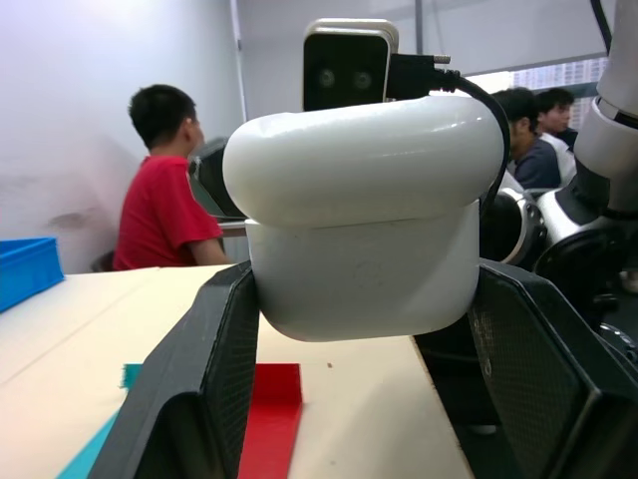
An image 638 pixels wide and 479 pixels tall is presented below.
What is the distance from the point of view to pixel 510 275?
0.080 meters

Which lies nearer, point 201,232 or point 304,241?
point 304,241

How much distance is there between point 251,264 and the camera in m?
0.091

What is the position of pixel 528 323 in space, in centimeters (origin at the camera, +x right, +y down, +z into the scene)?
(3.7, 1.4, 6.8)

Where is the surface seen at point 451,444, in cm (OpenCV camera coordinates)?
(9.1, 13.9, 26.6)

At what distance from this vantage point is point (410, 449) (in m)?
0.262

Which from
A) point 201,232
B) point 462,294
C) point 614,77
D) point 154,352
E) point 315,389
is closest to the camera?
point 154,352

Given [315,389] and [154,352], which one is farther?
[315,389]

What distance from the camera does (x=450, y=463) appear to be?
0.821 ft

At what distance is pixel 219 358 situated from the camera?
0.205 feet

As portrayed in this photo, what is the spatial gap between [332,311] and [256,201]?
0.031 meters

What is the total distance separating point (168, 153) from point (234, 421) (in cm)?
109.5

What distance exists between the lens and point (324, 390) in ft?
1.070

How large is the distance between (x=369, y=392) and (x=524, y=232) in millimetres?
174

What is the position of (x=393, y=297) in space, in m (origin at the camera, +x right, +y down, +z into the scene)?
(0.016, 0.012, 0.086)

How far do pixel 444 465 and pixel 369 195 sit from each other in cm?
24.2

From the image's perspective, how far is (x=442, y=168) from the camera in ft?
0.232

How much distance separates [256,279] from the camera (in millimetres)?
91

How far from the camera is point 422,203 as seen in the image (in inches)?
2.94

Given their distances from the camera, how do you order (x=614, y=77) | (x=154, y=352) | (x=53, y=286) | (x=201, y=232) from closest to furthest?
(x=154, y=352), (x=614, y=77), (x=53, y=286), (x=201, y=232)

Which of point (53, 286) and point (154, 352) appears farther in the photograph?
point (53, 286)

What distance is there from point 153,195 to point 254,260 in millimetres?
984

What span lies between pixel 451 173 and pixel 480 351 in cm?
4.2
